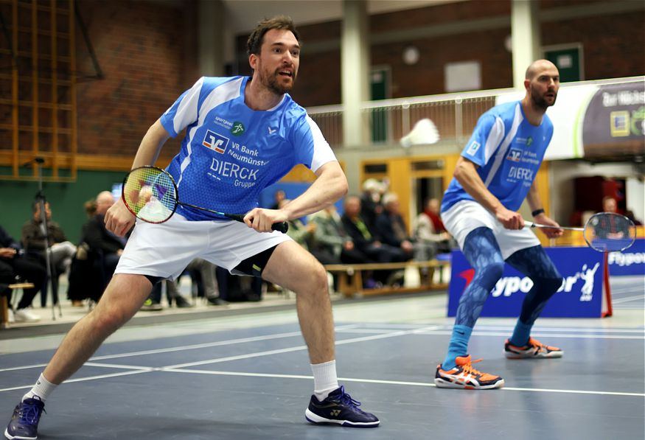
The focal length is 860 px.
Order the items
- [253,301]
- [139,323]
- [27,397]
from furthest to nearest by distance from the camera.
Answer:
[253,301] > [139,323] > [27,397]

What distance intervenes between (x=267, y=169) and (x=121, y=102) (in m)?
20.5

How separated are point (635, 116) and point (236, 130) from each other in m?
15.0

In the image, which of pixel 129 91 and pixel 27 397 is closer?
pixel 27 397

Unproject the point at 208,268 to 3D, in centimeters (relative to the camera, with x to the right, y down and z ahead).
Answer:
(-150, 64, 1145)

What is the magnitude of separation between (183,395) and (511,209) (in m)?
2.46

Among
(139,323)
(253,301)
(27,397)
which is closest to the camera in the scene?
(27,397)

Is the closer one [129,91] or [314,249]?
[314,249]

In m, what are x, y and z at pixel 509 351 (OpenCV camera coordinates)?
(1.34, 0.95, 6.20)

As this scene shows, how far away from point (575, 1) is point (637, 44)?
7.05 ft

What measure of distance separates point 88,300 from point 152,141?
8.98 meters

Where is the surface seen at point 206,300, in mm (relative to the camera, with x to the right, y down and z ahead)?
(-1726, 1190, 12805)

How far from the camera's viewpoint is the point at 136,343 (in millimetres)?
7652

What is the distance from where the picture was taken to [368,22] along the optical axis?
25.5 m

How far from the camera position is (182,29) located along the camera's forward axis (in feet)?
83.7

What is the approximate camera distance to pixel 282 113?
12.9 feet

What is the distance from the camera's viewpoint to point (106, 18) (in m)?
23.2

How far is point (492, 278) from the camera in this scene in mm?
5191

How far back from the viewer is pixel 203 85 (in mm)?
3928

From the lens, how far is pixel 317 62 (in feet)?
93.9

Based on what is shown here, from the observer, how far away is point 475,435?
11.7 feet

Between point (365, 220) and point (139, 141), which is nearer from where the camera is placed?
point (365, 220)

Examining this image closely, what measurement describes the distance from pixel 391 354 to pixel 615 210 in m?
13.4
